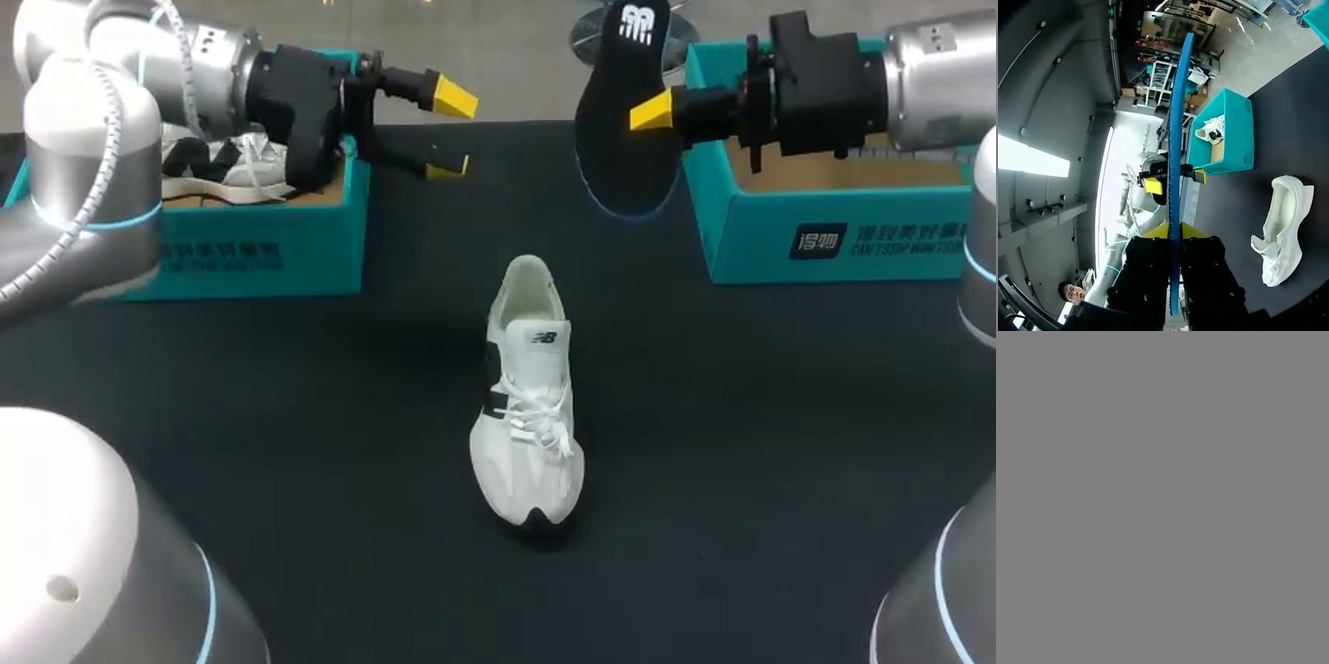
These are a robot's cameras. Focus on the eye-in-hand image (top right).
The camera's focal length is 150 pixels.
If you measured straight from the surface at [1164, 70] to the surface at [1084, 127] with a ruler, what would you get?

10.0 ft.

Of the insole @ [1175, 138] and the surface at [1084, 127], is the latter farther from the camera?

Yes.

Give the range difference of the surface at [1200, 203] relative to the surface at [1277, 251].

2.2 ft.

How far does the camera sit from the surface at [1124, 65]?

9.0 ft.

